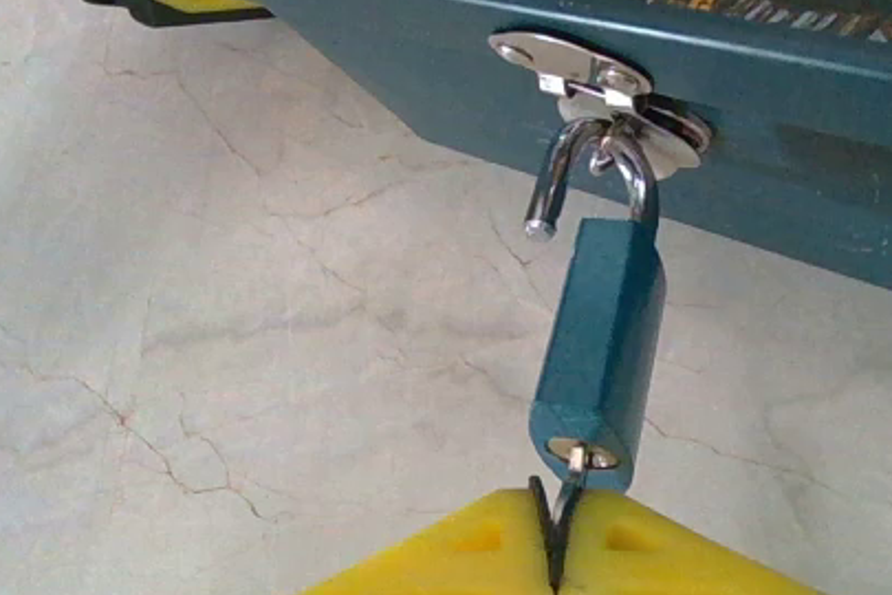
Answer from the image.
Input: If the photo is trimmed a little at a time from the bottom, which of the small teal-blue padlock near x=595, y=336 or the hasp near x=595, y=95 gets cut off first?
Output: the small teal-blue padlock
Input: Would turning the camera to the left make the small teal-blue padlock near x=595, y=336 drift toward the edge of the frame?
Output: yes
